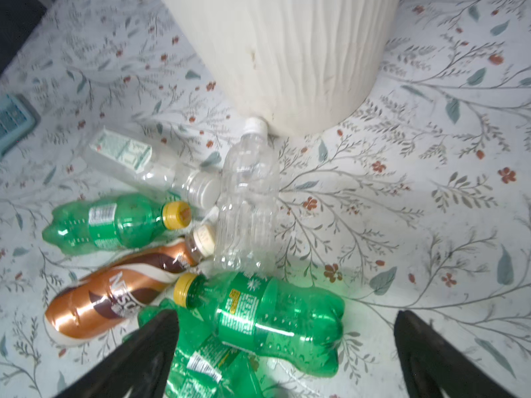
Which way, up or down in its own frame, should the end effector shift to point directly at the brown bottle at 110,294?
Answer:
down
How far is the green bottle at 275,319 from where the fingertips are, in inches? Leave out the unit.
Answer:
3.7
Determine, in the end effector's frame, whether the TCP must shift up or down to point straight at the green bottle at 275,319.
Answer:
down
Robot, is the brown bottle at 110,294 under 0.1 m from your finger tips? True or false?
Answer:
false
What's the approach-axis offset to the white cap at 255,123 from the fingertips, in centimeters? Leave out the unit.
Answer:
20.4
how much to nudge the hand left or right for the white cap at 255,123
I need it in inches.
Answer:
1.3 to the left
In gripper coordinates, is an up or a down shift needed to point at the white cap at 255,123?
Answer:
up
